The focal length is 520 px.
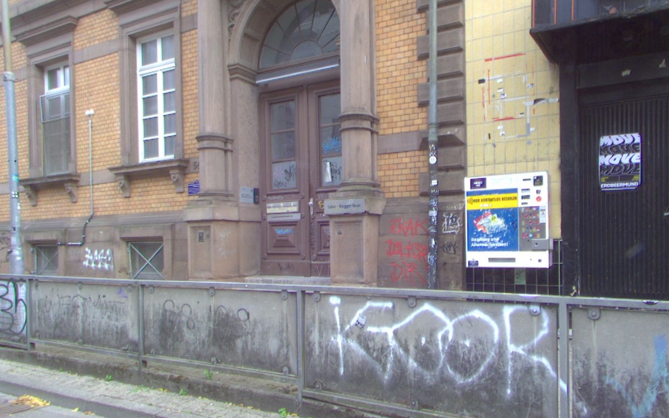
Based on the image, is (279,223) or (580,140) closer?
(580,140)

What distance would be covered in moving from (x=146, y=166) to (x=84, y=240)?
7.20ft

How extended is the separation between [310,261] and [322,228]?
0.55 metres

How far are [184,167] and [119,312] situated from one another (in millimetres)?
3853

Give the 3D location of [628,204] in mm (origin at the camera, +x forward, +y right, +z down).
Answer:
(5694, 3303, -45)

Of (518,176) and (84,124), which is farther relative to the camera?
(84,124)

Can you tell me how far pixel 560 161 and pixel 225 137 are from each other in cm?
499

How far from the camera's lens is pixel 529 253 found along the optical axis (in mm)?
5618

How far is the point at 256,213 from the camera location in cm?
869

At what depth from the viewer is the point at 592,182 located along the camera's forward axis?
19.5ft

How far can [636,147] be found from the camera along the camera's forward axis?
5.72 m

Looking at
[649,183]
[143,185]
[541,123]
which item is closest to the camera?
[649,183]

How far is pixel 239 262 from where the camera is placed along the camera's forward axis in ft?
27.5

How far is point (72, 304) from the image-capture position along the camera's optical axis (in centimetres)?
598

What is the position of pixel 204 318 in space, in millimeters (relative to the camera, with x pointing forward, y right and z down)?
(4885, -1230, 998)

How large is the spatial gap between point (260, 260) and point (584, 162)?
204 inches

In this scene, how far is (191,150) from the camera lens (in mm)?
9081

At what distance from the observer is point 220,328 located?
474 centimetres

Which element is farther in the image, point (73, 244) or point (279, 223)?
point (73, 244)

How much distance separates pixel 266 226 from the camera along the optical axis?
8.79 metres

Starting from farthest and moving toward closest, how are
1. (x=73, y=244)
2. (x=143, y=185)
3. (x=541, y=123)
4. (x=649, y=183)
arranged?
(x=73, y=244)
(x=143, y=185)
(x=541, y=123)
(x=649, y=183)

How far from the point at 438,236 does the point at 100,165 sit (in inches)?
281

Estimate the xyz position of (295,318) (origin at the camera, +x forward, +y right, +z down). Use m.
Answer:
(4.23, -0.32, 0.87)
